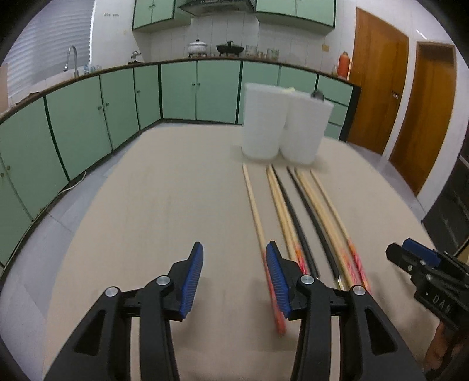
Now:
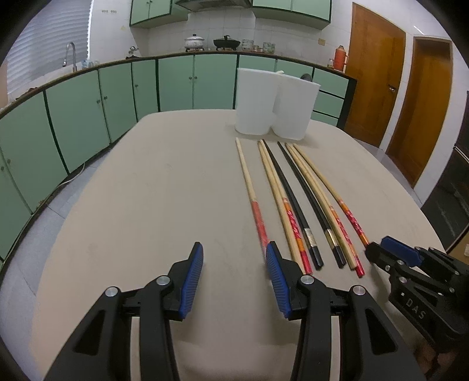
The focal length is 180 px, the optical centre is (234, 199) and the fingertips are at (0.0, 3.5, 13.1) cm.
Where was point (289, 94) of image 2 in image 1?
[300, 115]
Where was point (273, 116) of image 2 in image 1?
[282, 138]
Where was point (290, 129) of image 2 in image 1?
[299, 152]
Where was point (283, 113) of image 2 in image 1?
[293, 136]
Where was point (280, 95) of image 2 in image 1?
[290, 117]
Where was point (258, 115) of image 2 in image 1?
[267, 137]
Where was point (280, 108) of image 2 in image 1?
[290, 130]
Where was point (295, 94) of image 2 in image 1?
[306, 116]
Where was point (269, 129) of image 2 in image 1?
[278, 152]
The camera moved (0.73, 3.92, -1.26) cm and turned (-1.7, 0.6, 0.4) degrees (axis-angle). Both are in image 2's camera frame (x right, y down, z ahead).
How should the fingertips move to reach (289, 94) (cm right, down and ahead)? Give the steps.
In image 1: (300, 115)
Lens distortion: too large to triangulate
Depth ≈ 25.9 cm
Right of the camera ≈ 9.4 cm
Down from the camera ≈ -17.9 cm
From the fingertips = (right, down, depth) - fingertips = (9.4, -17.9, 25.9) - (0.0, 3.5, 13.1) = (9.4, -21.4, 12.8) cm
Between the fingers? no
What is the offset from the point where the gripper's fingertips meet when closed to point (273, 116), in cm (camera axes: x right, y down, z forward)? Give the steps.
In image 1: (282, 138)
Lens distortion: too large to triangulate
Depth ≈ 30.1 cm
Right of the camera ≈ 7.2 cm
Down from the camera ≈ -15.2 cm
From the fingertips = (right, down, depth) - fingertips = (7.2, -15.2, 30.1) - (0.0, 3.5, 13.1) = (7.2, -18.7, 17.0) cm
Between the fingers? no
